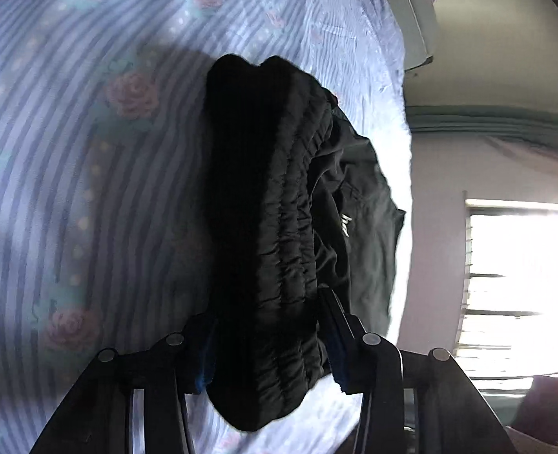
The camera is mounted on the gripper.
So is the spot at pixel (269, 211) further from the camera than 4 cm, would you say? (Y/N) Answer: Y.
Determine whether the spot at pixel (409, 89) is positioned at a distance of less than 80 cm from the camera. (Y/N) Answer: N.
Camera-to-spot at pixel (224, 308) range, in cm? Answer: 9.0
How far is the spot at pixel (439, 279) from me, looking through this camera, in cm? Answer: 144.1
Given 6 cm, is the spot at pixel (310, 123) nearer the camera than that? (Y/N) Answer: N.
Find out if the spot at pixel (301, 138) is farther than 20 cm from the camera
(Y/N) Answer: N.
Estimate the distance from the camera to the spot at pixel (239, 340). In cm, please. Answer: 8.3
